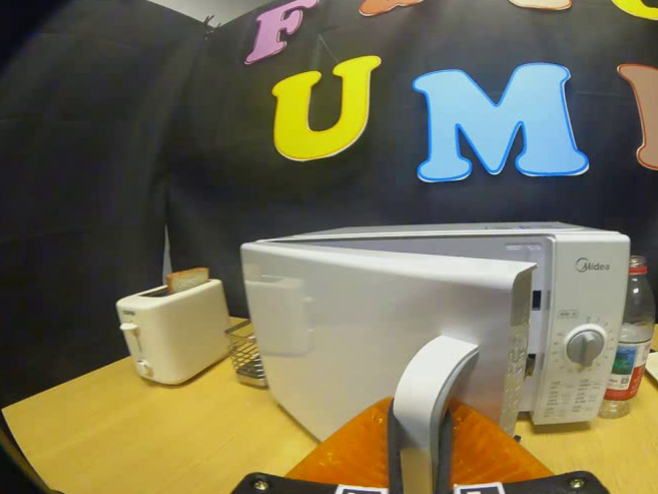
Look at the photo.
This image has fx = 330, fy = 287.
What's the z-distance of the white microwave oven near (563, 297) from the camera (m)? 0.221 m
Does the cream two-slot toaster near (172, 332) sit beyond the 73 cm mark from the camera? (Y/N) N
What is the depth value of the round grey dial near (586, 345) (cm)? 20.5 cm
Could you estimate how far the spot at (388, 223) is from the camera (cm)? 67.0 cm
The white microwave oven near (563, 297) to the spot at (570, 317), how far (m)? 0.023 m
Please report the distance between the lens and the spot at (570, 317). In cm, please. 21.8 cm
